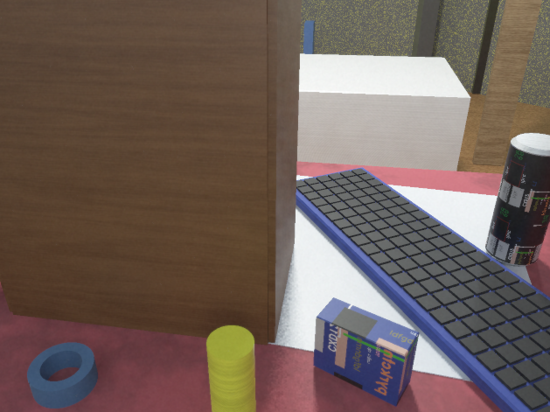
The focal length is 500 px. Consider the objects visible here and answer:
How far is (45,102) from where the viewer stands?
355 millimetres

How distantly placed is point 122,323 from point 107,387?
0.219 ft

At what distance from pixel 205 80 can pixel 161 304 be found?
207 mm

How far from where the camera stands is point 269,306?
1.383 feet

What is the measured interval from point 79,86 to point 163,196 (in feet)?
0.326

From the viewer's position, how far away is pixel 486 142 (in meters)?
2.337

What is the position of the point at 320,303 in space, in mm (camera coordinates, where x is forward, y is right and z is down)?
(489, 44, 94)

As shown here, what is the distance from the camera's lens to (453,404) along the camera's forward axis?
15.32 inches

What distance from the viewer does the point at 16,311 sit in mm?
466

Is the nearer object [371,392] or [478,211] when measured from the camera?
[371,392]

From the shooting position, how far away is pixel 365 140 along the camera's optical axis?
1.624 m

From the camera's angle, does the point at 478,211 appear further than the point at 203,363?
Yes

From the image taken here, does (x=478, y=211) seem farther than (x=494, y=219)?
Yes

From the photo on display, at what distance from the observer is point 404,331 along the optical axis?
1.247 ft

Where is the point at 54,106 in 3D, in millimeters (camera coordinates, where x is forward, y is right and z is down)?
(355, -160, -73)

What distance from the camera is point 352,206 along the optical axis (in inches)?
24.52

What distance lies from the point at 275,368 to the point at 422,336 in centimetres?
13.7
